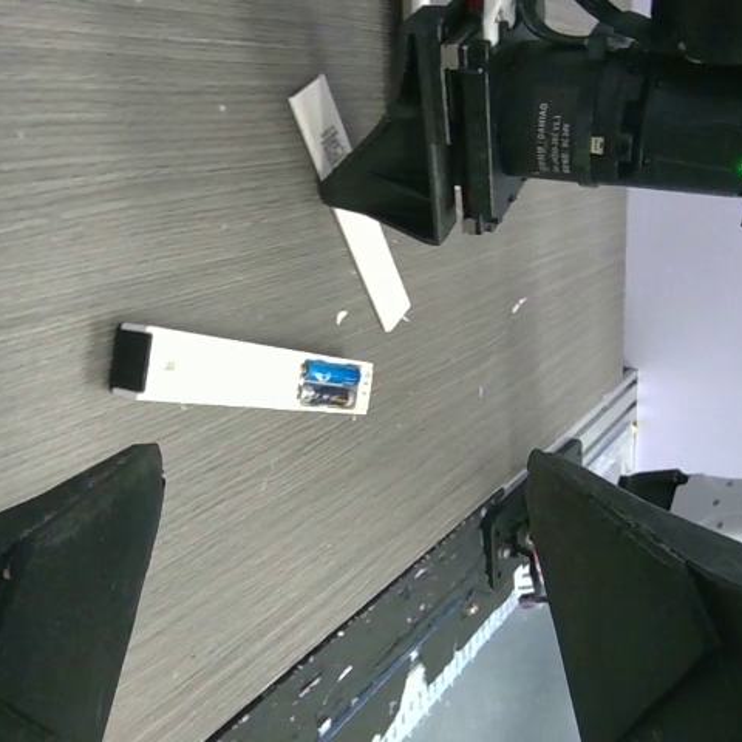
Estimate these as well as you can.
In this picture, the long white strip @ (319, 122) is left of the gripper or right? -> left
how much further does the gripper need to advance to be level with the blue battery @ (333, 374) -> 14.3 cm
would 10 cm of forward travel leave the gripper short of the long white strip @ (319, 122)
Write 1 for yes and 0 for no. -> 1
